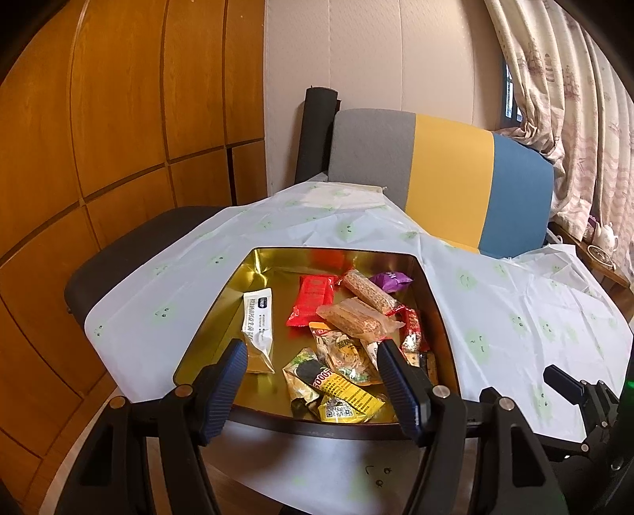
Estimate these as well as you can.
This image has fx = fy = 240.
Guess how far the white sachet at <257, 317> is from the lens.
32 cm
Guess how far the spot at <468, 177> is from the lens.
82 cm
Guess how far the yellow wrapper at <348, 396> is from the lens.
20 cm
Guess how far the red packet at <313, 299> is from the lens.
34 cm
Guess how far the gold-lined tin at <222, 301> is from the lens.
31 cm
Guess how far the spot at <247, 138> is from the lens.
118 cm
